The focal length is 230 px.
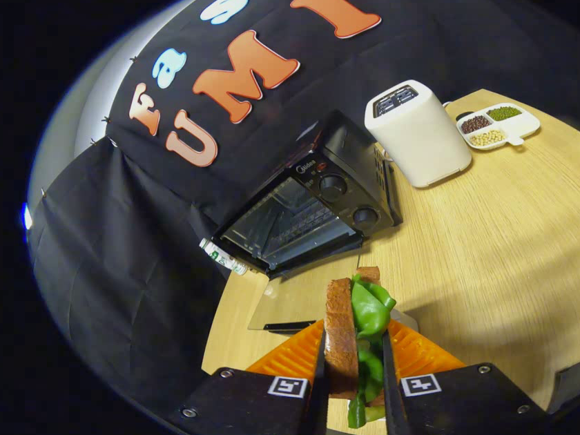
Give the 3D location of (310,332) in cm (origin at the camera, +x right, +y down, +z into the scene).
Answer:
(0.8, 7.5, 11.4)

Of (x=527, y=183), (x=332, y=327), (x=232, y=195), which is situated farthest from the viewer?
(x=232, y=195)

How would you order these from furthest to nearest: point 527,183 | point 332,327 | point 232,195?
point 232,195 > point 527,183 > point 332,327

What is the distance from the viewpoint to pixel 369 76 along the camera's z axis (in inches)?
19.17

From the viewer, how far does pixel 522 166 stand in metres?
0.175

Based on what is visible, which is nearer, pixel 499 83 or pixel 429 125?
pixel 429 125

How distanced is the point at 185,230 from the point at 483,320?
1205mm

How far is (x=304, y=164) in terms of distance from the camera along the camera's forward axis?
0.274 meters

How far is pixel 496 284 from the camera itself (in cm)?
15.1

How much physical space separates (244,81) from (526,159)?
0.770m

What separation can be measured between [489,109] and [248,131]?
0.730 meters

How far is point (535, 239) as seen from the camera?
0.430 feet

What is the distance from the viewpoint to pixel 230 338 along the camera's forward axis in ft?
2.010

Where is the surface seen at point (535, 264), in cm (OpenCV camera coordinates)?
(24.1, 5.3, 12.0)

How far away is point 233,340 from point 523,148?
864mm

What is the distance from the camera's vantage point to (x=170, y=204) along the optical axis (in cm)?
107.1

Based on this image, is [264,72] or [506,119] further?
[264,72]

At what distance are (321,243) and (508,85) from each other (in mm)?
740

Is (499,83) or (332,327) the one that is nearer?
(332,327)

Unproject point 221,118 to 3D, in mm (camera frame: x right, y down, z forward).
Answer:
(-276, -410, 740)

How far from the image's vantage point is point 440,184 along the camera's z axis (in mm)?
289

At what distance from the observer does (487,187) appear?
0.216 m

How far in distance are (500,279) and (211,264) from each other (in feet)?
3.851
